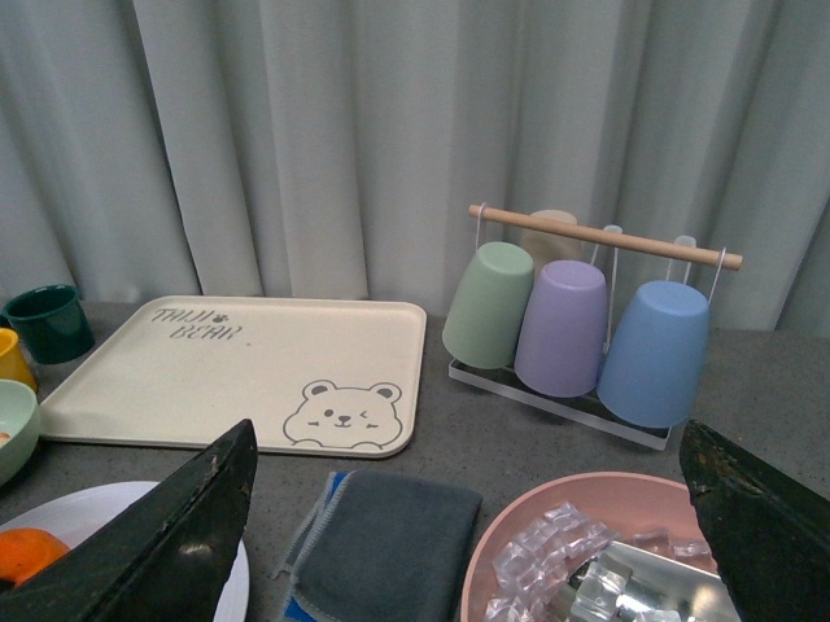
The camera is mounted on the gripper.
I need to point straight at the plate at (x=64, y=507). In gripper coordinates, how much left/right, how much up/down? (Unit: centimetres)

29.1 centimetres left, 26.9 centimetres down

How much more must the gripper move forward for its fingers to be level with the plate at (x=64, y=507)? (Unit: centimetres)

20.3 centimetres

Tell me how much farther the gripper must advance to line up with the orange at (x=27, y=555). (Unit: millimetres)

136 millimetres

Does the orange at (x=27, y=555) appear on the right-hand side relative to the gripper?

no

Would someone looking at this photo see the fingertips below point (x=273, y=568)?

no

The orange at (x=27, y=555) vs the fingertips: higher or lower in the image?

lower

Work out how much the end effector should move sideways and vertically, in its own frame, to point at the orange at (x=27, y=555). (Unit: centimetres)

26.3 centimetres left, 23.5 centimetres down

